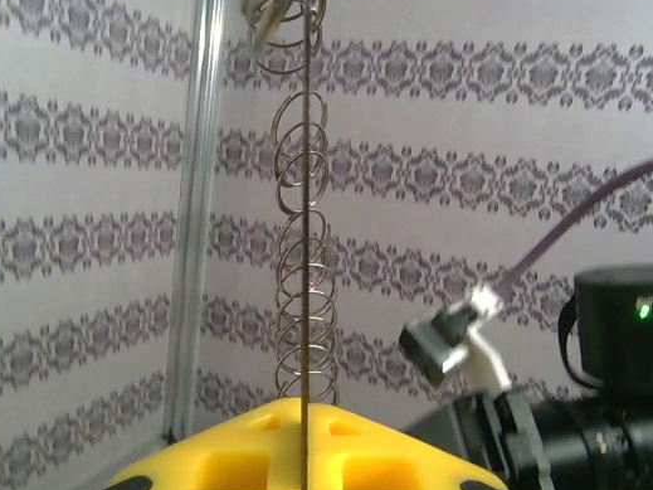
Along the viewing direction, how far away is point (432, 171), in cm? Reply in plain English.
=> Point (432, 171) sits 66 cm from the camera.
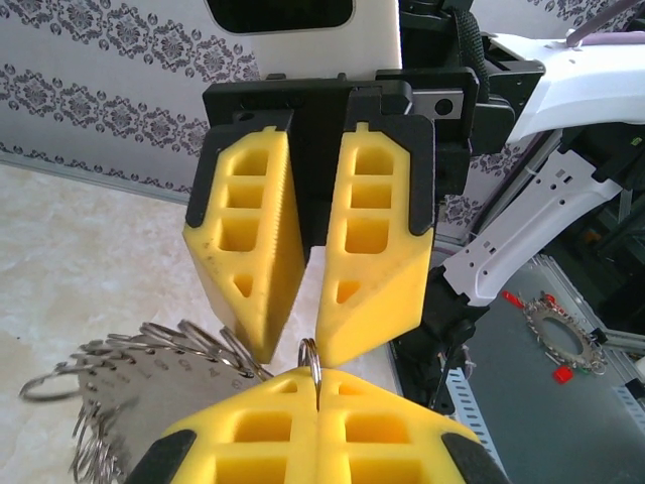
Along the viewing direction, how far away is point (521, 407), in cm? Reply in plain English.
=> Point (521, 407) sits 59 cm from the camera.
